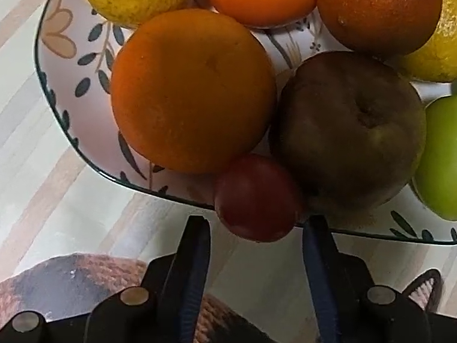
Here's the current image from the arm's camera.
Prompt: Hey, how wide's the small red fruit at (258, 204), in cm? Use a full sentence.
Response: Width-wise, the small red fruit at (258, 204) comes in at 2.8 cm.

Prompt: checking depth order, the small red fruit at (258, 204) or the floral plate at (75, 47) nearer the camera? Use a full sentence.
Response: Comparing how far the small red fruit at (258, 204) and the floral plate at (75, 47) are from the camera, the nearer is the small red fruit.

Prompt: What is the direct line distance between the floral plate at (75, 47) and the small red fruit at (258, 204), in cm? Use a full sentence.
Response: Between the floral plate at (75, 47) and the small red fruit at (258, 204), the distance is 11.1 cm.

